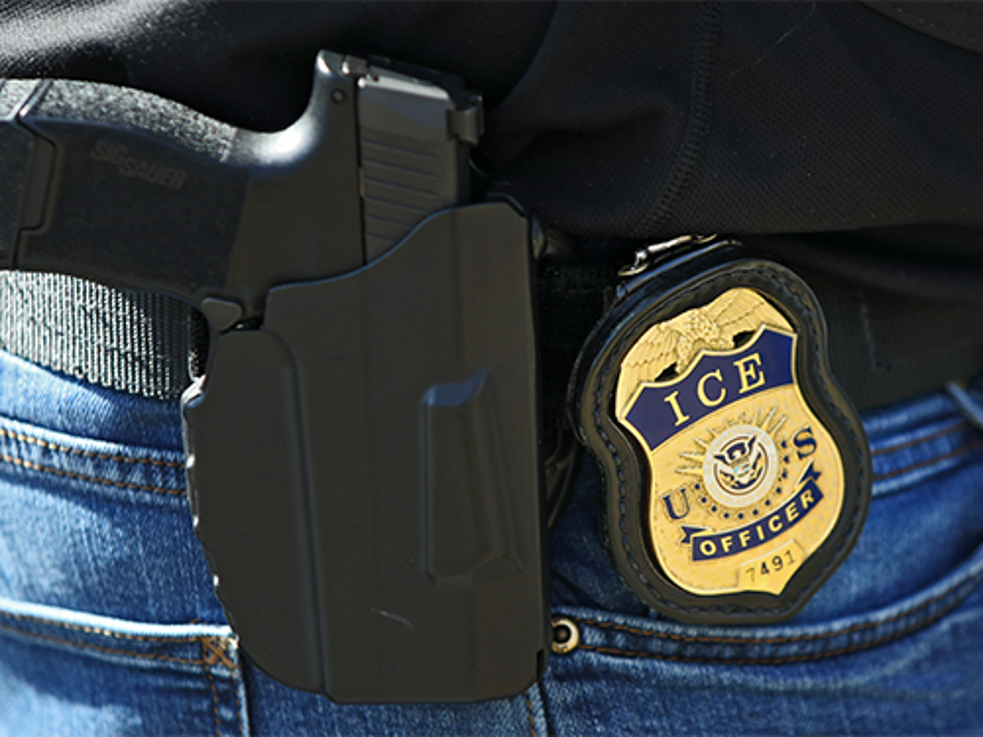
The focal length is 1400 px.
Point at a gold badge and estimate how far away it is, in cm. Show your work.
Position in the image: (722, 439)
Edges: (691, 258), (753, 620)
Apparent size = √((753 − 691)² + (620 − 258)²) = 367 px
True size ≈ 9.0 cm
Distance from the camera = focal length × true size ÷ apparent size = 1400 × 9.0 ÷ 367 = 34.3 cm
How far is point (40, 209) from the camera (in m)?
0.32
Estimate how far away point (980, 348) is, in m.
0.38
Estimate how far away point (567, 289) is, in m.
0.34
